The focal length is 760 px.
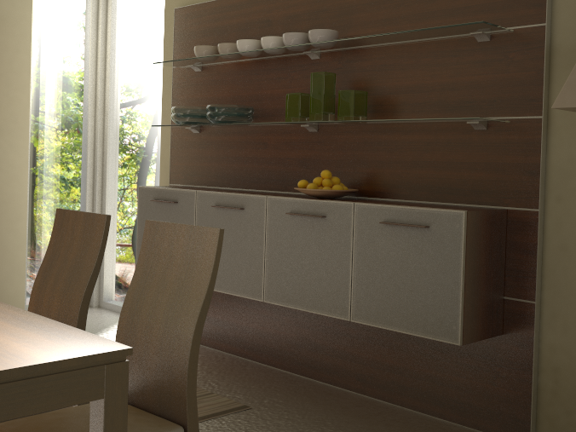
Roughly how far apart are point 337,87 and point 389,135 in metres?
0.46

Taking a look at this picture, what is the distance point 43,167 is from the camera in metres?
5.87

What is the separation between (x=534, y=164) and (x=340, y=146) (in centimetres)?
115

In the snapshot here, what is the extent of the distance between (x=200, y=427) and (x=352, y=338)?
99cm

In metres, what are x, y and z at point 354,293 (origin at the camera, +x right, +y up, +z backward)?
(0.31, -0.37, -3.60)

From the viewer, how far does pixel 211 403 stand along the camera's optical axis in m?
3.83

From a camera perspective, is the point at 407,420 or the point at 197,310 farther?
the point at 407,420

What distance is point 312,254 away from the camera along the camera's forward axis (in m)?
3.79

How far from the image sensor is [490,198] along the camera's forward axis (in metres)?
3.44

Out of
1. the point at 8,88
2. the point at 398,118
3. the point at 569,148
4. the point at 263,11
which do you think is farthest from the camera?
the point at 8,88

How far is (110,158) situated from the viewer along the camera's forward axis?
6.10 meters

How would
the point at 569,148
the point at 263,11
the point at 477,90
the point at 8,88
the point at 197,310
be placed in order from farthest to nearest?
the point at 8,88
the point at 263,11
the point at 477,90
the point at 569,148
the point at 197,310

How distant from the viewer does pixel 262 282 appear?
13.3ft

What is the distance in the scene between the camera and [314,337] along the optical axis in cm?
428

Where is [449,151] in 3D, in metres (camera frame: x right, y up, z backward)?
(0.77, 0.31, -3.59)

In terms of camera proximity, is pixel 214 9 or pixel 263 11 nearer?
pixel 263 11

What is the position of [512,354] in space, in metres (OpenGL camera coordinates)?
(1.01, -0.62, -3.39)

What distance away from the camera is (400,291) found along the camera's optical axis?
340 cm

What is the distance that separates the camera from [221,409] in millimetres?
3743

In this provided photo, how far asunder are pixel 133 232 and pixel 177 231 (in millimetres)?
3682

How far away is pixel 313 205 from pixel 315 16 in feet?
3.79

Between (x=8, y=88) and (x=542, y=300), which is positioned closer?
(x=542, y=300)

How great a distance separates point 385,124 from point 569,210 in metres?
1.05
